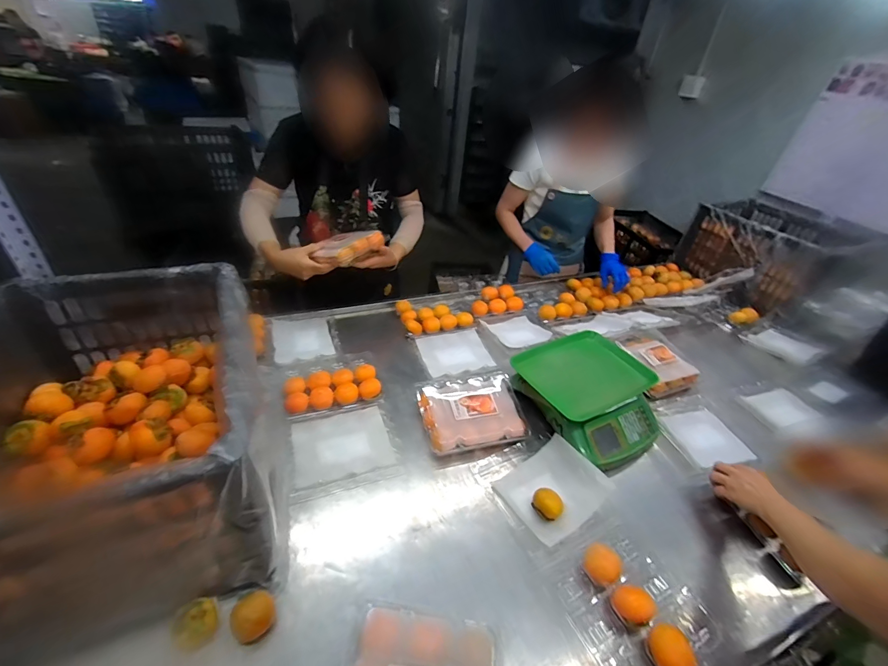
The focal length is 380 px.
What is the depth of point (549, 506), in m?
0.675
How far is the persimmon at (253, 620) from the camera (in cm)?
51.6
